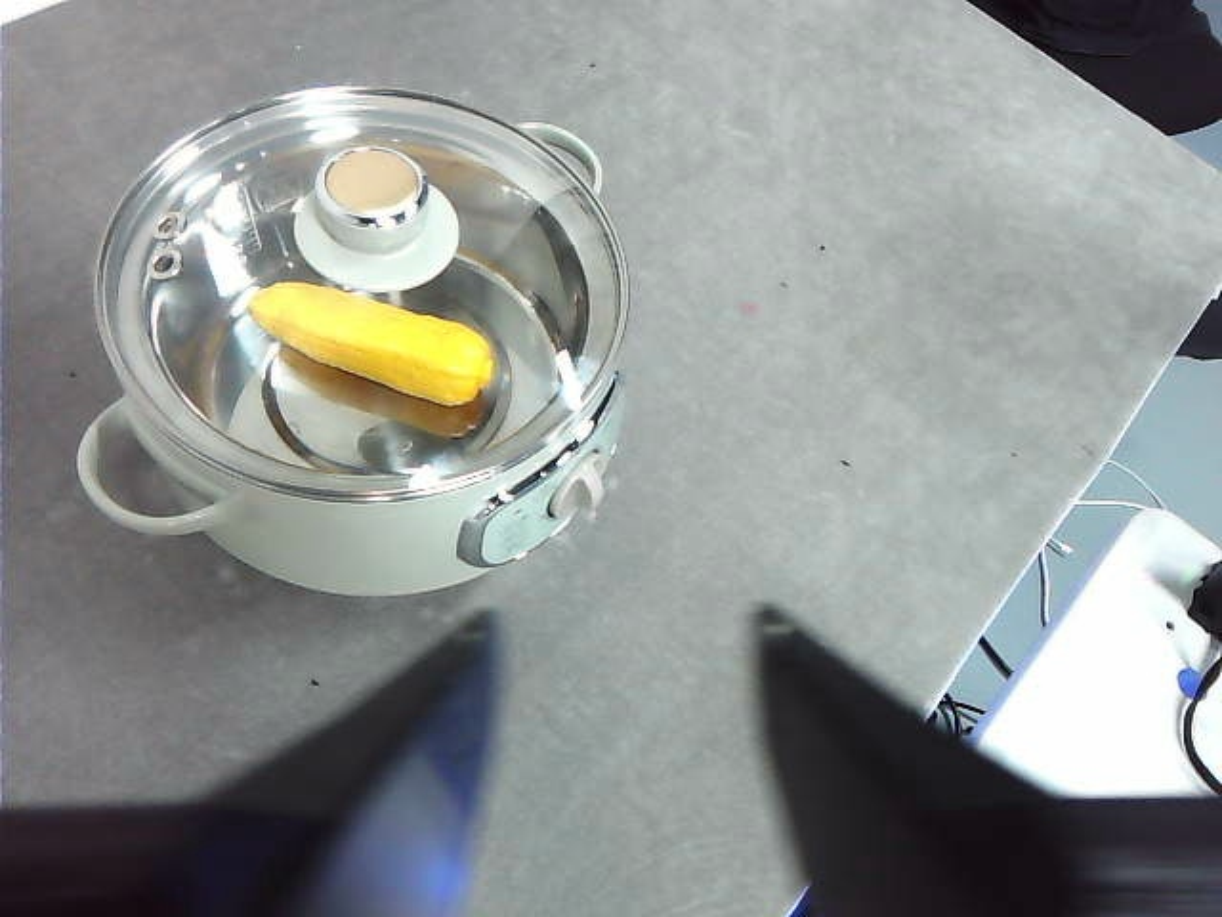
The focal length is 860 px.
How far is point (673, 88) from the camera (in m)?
0.71
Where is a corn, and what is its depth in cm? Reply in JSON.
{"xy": [430, 358], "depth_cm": 43.5}
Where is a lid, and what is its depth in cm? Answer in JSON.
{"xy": [413, 201], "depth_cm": 36.8}
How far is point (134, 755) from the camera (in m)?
0.42
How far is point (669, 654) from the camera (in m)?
0.49
